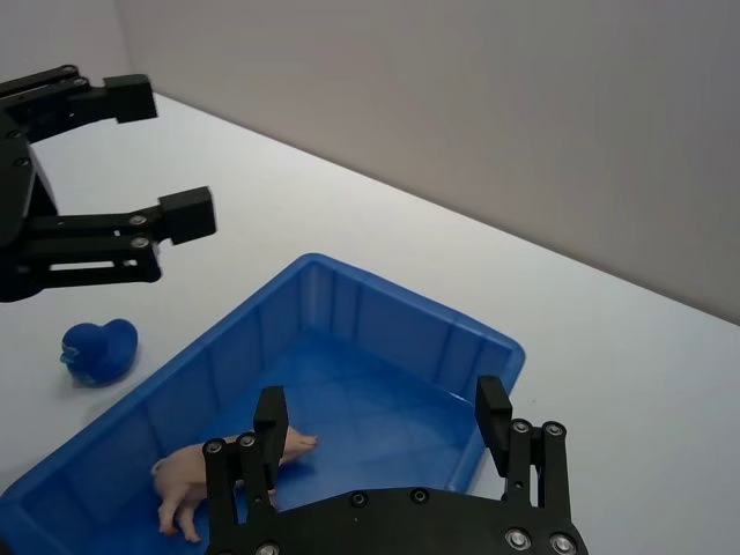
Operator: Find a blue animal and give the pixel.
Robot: (98, 350)
